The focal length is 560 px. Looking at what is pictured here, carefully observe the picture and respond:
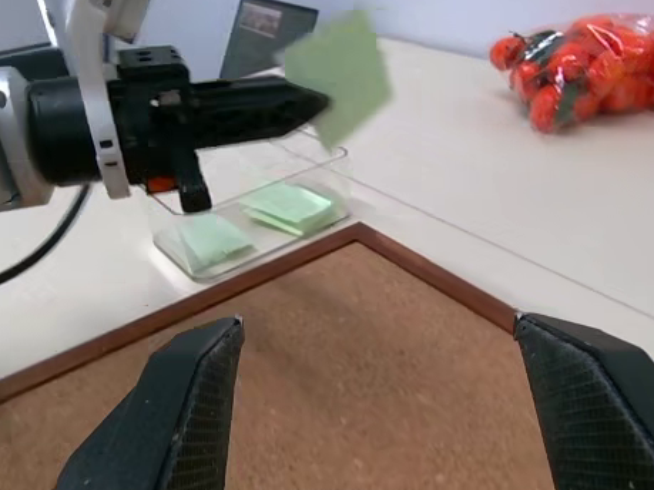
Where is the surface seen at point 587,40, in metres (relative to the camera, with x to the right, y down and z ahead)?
(0.249, -0.195, 0.548)

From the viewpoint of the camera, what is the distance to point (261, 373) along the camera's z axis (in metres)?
0.29

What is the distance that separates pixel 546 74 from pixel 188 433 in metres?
0.57

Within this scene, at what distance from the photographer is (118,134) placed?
9.85 inches

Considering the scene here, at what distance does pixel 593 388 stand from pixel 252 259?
13.63 inches

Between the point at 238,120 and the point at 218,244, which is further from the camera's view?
the point at 218,244

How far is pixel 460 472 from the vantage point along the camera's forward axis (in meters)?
0.23

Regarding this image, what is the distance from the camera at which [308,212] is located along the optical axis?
0.44 meters

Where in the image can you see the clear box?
(252, 204)

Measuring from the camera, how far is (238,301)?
1.156ft

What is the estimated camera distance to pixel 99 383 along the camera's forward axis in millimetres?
296

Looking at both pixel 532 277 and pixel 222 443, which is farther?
pixel 532 277

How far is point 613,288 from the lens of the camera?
351 mm

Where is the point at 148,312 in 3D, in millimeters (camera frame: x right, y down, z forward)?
(-115, 44, 359)

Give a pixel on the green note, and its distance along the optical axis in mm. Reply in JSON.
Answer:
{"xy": [344, 73], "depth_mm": 281}

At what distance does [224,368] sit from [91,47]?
0.661 ft

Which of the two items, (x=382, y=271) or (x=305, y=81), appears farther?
(x=382, y=271)

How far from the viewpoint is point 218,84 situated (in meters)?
0.27

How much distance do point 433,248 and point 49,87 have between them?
0.27 m
